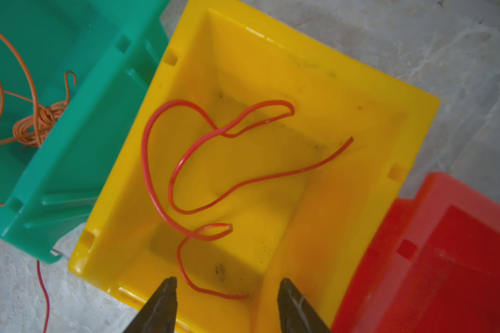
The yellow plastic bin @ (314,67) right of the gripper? Yes
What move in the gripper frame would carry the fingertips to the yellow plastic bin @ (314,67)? Right: 4.1 cm, up: 9.2 cm, forward: 3.8 cm
